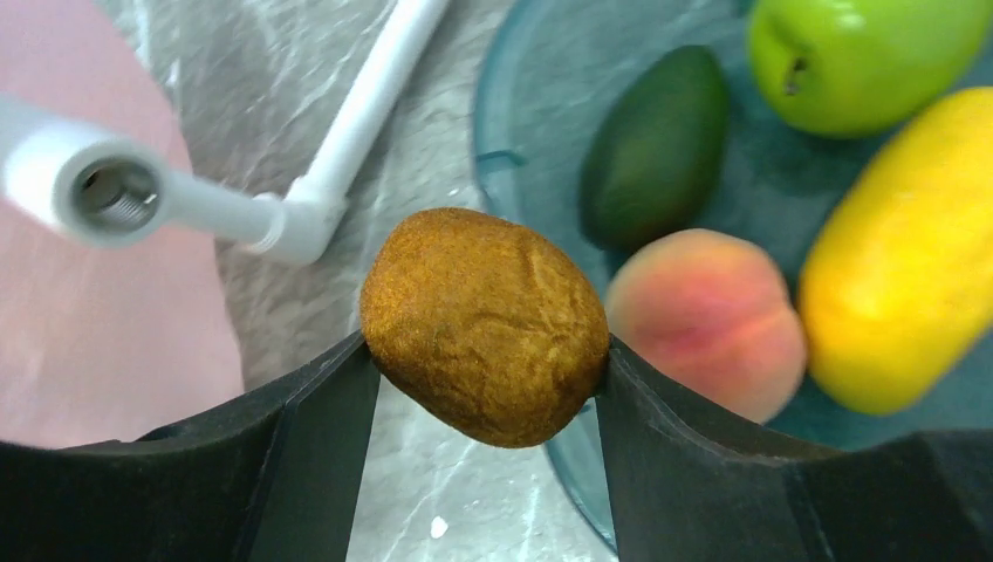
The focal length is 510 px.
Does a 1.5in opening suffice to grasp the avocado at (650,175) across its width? nope
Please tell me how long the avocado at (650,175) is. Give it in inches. ~3.7in
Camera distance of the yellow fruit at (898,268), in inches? ~6.6in
